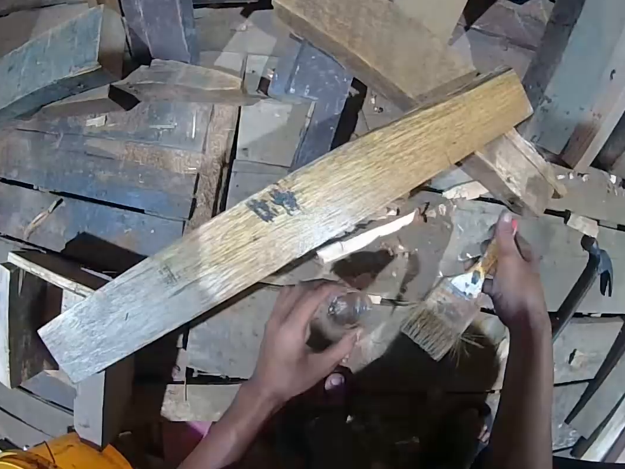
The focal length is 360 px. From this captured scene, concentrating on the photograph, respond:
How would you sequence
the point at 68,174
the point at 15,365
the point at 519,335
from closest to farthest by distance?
the point at 519,335 < the point at 15,365 < the point at 68,174

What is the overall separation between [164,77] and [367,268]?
41.9 cm

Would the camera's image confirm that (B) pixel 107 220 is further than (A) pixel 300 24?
Yes

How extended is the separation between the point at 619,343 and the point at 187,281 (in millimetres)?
839

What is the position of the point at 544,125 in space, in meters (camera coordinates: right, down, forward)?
(0.353, -0.163, 0.450)

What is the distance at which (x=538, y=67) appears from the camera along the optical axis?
0.439 m

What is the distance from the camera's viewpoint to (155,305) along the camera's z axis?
377mm

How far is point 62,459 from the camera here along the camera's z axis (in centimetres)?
38.0

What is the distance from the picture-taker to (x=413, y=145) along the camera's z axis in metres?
0.407

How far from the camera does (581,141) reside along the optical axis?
1.478 feet

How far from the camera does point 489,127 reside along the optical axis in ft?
1.396

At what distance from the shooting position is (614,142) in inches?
17.65

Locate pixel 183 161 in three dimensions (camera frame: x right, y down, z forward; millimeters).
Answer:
(-205, -114, 543)

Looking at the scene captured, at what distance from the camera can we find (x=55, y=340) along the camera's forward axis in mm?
353

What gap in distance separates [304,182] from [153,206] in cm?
28.5

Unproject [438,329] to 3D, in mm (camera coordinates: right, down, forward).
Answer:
(145, 111, 391)

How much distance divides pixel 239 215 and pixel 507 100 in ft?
1.265

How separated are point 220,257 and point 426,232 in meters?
0.328

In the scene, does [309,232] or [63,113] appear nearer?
[309,232]

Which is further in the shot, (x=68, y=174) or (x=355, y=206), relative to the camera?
(x=68, y=174)

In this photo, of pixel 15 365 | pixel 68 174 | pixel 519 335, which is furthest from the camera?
pixel 68 174

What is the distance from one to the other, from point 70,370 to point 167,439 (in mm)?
293

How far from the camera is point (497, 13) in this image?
523 mm
